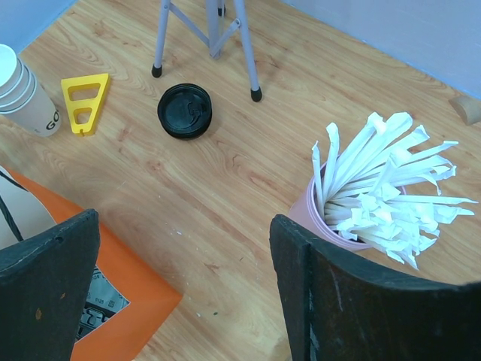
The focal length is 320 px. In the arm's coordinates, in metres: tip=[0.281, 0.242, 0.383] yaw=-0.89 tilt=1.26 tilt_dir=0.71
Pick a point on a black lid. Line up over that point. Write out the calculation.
Black lid: at (185, 112)
Where the gripper would land: (215, 279)
Gap right in the picture ≈ -0.044 m
Gap up in the picture ≈ 0.273 m
Picture right, in the arm's axes = (cos(yaw), sin(yaw)) = (cos(-0.89), sin(-0.89)) = (0.629, -0.777)
Picture up, in the arm's axes = (-sin(yaw), cos(yaw)) = (0.777, 0.629)
Move = gap right × picture right + gap up × picture up = -0.044 × (0.629, -0.777) + 0.273 × (0.777, 0.629) = (0.184, 0.206) m
New position = tip + move = (0.281, 0.242) + (0.184, 0.206) = (0.465, 0.448) m
Length of the move = √(0.184² + 0.206²) = 0.276 m
Lined up before the move (within 0.02 m)? 0.276 ≥ 0.02, so no
